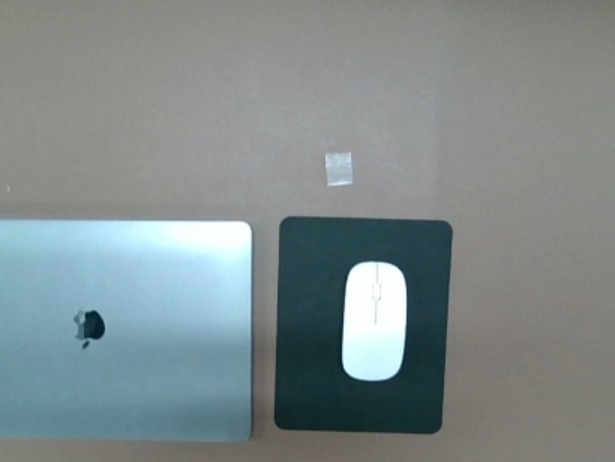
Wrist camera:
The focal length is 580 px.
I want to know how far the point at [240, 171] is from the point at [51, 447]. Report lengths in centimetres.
32.9 cm

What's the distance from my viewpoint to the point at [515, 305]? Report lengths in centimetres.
56.1 cm

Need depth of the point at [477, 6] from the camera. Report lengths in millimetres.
556 mm

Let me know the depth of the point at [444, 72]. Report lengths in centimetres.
55.6 cm

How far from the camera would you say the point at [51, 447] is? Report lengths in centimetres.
54.7 cm

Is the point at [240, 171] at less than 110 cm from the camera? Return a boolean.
true

